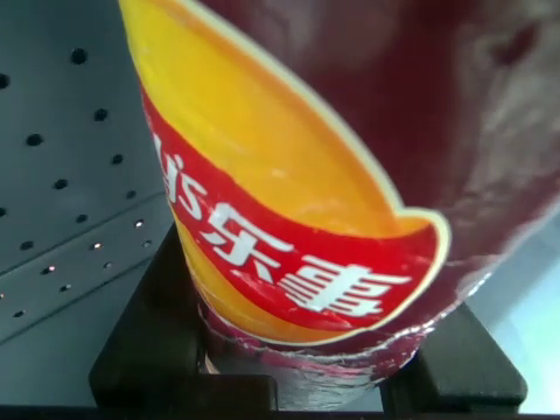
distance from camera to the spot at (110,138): 5.6 inches
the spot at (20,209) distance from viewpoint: 5.4 inches
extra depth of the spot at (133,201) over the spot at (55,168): 1.7 inches
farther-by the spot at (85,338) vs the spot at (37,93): 3.7 inches
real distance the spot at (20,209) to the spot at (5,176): 0.7 inches
